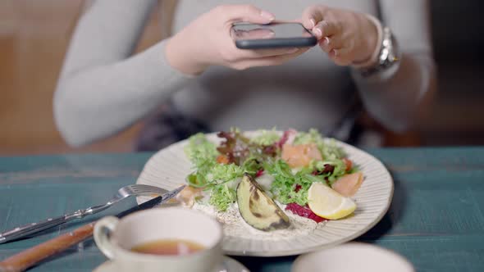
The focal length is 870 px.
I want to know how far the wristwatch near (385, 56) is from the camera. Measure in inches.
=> 54 in.
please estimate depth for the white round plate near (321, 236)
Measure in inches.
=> 41 in.
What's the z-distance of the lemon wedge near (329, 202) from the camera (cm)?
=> 108 cm.
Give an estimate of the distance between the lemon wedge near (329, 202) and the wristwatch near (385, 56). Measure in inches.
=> 15 in.
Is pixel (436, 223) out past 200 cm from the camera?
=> No.
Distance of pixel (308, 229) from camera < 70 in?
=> Yes.
